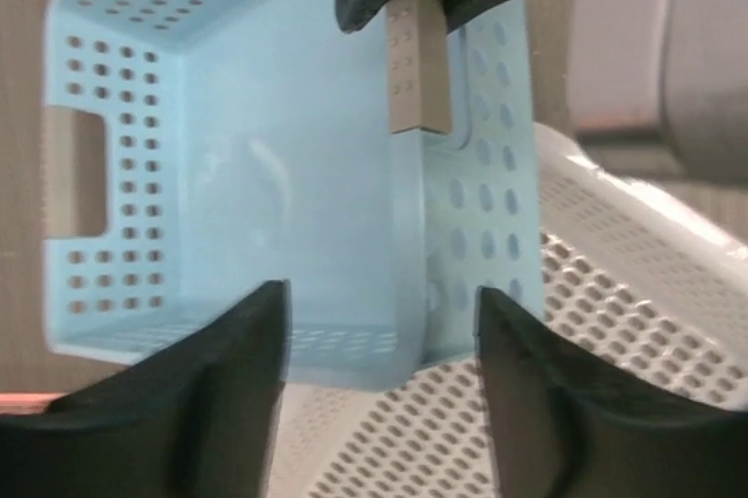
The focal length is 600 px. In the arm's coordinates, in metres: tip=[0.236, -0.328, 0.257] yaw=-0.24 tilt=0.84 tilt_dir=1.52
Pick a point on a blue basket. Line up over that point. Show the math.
Blue basket: pixel (266, 185)
Going straight down, the gripper lands at: (381, 293)
Gap right in the image ≈ -0.093 m
Gap up in the image ≈ 0.029 m
Image right, in the arm's axes = (cos(yaw), sin(yaw)) = (cos(-0.24), sin(-0.24)) = (0.971, -0.238)
Image up, in the arm's axes = (-sin(yaw), cos(yaw)) = (0.238, 0.971)
Move = gap right × image right + gap up × image up = -0.093 × (0.971, -0.238) + 0.029 × (0.238, 0.971) = (-0.083, 0.050) m
New position = tip + move = (0.236, -0.328) + (-0.083, 0.050) = (0.153, -0.278) m
Length of the move = √((-0.083)² + 0.050²) = 0.097 m
Lined up to begin with (within 0.02 m)? 0.097 ≥ 0.02, so no
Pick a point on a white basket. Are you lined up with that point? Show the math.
White basket: pixel (715, 343)
Going straight down, the gripper lands at: (381, 293)
Gap right in the image ≈ 0.152 m
Gap up in the image ≈ -0.066 m
Image right, in the arm's axes = (cos(yaw), sin(yaw)) = (cos(-0.24), sin(-0.24)) = (0.971, -0.238)
Image up, in the arm's axes = (-sin(yaw), cos(yaw)) = (0.238, 0.971)
Move = gap right × image right + gap up × image up = 0.152 × (0.971, -0.238) + (-0.066) × (0.238, 0.971) = (0.132, -0.100) m
New position = tip + move = (0.236, -0.328) + (0.132, -0.100) = (0.368, -0.428) m
Length of the move = √(0.132² + (-0.100)²) = 0.166 m
Lined up (within 0.02 m)? 0.166 ≥ 0.02, so no
